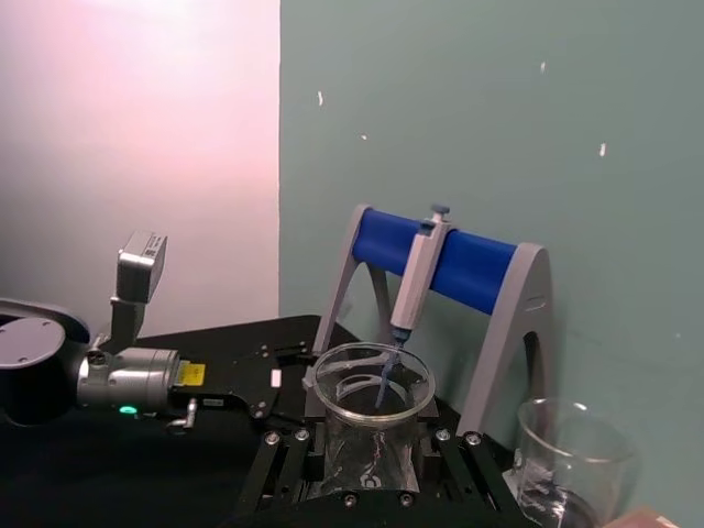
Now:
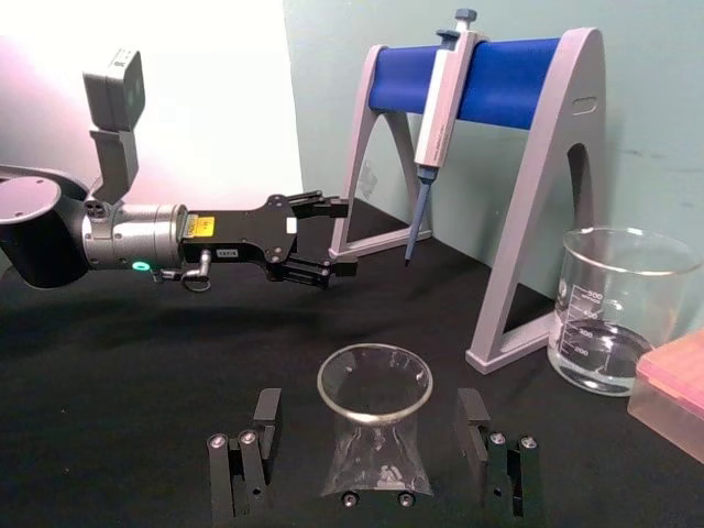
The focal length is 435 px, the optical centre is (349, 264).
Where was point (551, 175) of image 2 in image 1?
[508, 358]
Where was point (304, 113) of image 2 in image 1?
[288, 232]
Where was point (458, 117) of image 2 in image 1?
[430, 288]
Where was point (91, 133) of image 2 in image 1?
[112, 302]
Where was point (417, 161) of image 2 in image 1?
[394, 322]
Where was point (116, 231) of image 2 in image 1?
[111, 377]
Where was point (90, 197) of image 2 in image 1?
[94, 347]
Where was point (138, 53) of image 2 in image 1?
[165, 238]
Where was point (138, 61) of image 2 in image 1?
[164, 244]
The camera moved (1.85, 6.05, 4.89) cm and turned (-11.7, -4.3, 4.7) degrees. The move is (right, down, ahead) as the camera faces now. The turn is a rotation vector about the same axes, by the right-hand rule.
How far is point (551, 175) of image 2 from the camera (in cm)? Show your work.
In image 1: (508, 358)
Lens distortion: small
Corrected for the turn = (508, 358) rotated by (11.7, 4.3, -4.7) degrees = (546, 255)
Shift in y = 255 - 175 = 80 px
Pixels from centre = 255 - 264 = -9 px
Depth = (focal length × move down - pixels from centre × move ahead) / shift = (435 × 6.05 - (-9) × 4.89) / 80 = (2631.75 - (-44.01)) / 80 = 2675.76 / 80 = 33.4 cm
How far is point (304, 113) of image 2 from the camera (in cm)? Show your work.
In image 1: (288, 232)
Lens distortion: small
Corrected for the turn = (288, 232) rotated by (11.7, 4.3, -4.7) degrees = (313, 145)
Shift in y = 145 - 113 = 32 px
Pixels from centre = 145 - 264 = -119 px
Depth = (focal length × move down - pixels from centre × move ahead) / shift = (435 × 6.05 - (-119) × 4.89) / 32 = (2631.75 - (-581.91)) / 32 = 3213.66 / 32 = 100.4 cm
